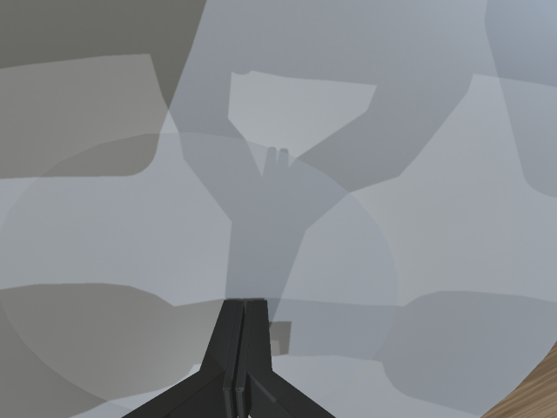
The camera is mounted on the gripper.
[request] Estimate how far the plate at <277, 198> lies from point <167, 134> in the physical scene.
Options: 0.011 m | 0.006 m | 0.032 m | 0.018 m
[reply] 0.032 m
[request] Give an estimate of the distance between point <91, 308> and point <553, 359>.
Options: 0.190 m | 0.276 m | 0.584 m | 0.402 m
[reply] 0.190 m
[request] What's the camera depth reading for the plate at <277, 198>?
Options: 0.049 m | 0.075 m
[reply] 0.075 m
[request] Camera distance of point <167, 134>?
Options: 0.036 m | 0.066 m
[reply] 0.066 m
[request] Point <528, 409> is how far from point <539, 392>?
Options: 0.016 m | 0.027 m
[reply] 0.016 m
